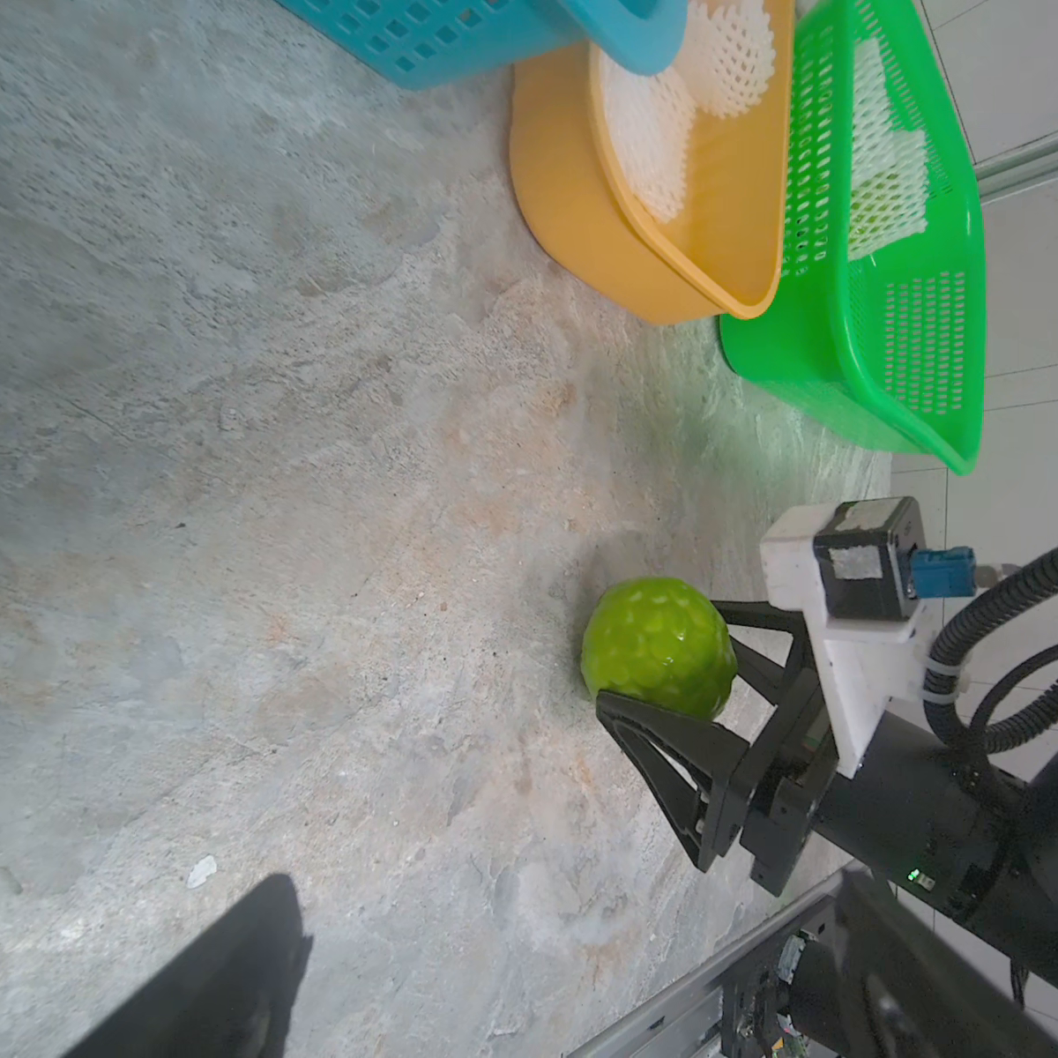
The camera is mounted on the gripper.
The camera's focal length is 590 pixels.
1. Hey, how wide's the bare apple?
7.1 centimeters
